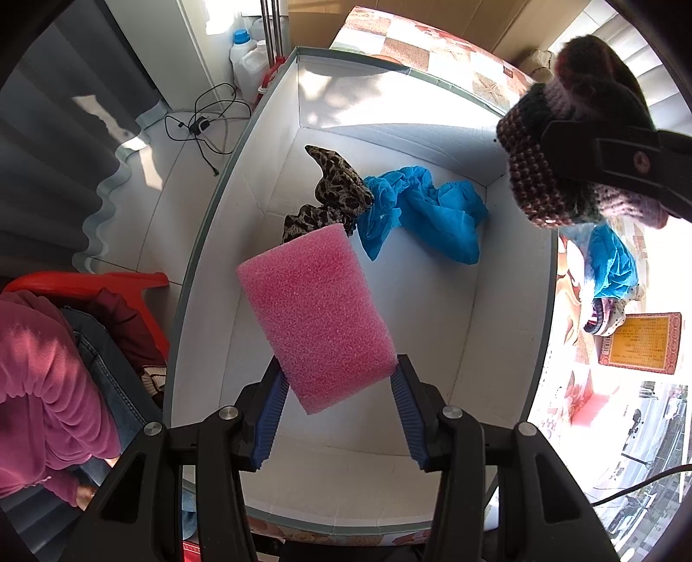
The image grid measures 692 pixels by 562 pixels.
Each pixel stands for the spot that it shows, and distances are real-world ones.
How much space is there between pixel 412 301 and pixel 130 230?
985mm

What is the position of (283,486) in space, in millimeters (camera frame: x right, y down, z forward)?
(-36, 125, 139)

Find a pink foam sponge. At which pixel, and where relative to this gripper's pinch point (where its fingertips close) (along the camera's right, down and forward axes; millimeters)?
[316,319], offset (-9, -26, -30)

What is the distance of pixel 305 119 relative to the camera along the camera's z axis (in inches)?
8.00

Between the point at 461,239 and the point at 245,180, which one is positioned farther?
the point at 461,239

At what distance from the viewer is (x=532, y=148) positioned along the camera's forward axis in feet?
0.21

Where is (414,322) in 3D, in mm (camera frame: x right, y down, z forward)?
(63, 22, 216)

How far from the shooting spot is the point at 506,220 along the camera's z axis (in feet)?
0.63

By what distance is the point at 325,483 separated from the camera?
0.508 feet

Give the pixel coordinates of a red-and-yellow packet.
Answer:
[639, 341]

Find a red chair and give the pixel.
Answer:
(85,280)

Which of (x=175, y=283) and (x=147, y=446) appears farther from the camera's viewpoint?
(x=175, y=283)

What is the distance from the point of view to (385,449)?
0.681ft

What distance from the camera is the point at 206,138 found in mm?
753

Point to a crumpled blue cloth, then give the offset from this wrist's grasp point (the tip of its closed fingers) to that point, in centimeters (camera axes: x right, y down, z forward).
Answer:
(432, 212), offset (6.7, -9.5, 4.7)

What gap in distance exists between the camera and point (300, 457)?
0.18m

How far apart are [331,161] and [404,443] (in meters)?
0.23

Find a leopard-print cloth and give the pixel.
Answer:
[342,189]

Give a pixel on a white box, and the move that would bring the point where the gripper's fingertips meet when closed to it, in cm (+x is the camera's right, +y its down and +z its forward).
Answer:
(436, 311), offset (8.4, -2.1, 8.8)

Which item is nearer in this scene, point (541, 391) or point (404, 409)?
point (404, 409)

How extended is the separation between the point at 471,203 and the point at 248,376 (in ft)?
0.78

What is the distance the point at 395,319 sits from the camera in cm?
21.4

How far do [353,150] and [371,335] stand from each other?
0.617ft
